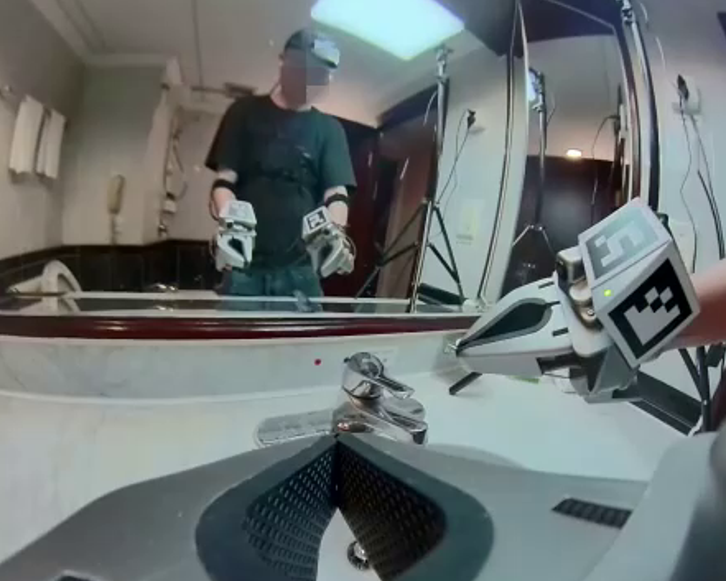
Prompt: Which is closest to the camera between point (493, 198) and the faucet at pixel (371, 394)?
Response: faucet at pixel (371, 394)

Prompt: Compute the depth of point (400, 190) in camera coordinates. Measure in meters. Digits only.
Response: 1.731

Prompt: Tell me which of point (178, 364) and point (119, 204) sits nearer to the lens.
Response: point (178, 364)

